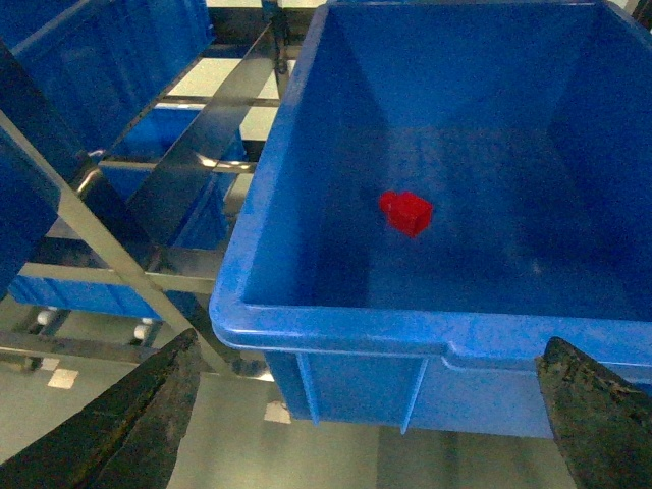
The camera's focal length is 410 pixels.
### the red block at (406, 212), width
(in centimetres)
4.5 centimetres

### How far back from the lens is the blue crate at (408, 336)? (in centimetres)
18.6 centimetres

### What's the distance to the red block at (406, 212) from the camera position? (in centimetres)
45.0 centimetres

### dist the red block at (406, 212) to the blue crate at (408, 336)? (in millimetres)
281 millimetres

